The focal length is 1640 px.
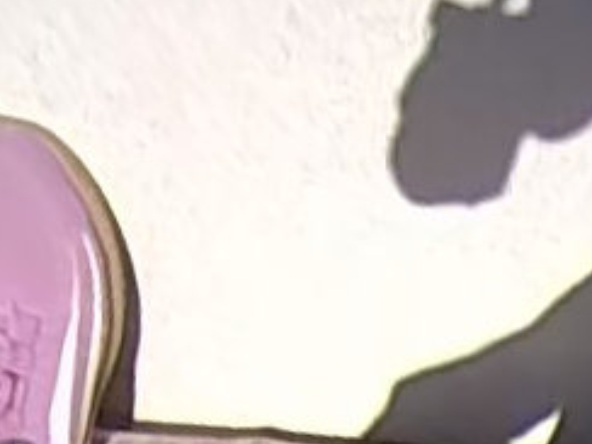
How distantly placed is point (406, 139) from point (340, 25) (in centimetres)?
6.5

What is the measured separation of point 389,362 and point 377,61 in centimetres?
19.0

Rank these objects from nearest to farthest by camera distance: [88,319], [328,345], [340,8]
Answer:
[340,8]
[88,319]
[328,345]

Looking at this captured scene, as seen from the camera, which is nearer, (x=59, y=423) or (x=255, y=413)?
(x=59, y=423)

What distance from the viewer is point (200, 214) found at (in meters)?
0.749

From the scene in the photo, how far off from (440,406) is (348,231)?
0.400 ft

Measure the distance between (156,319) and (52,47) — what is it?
0.171m

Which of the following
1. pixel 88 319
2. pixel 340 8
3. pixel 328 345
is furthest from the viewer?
pixel 328 345

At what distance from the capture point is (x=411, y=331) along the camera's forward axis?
30.64 inches

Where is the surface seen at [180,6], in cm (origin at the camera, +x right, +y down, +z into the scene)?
(-4.6, -8.6, 66.3)

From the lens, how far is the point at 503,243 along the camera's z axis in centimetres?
72.6

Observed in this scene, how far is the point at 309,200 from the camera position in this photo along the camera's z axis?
2.385 feet

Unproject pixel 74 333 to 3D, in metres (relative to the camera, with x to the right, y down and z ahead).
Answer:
(-0.097, 0.049, 0.720)

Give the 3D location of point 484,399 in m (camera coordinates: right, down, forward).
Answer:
(0.092, 0.087, 0.800)

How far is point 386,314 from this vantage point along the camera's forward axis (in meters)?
0.773

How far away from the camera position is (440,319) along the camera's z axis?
76.7 centimetres

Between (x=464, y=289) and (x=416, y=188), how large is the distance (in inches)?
2.57

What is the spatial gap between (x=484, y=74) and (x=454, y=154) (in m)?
0.046

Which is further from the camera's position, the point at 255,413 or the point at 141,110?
the point at 255,413

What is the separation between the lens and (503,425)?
31.85 inches

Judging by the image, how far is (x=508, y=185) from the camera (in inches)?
27.69

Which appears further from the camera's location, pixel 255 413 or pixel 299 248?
pixel 255 413

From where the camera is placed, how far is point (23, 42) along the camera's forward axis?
2.278 ft
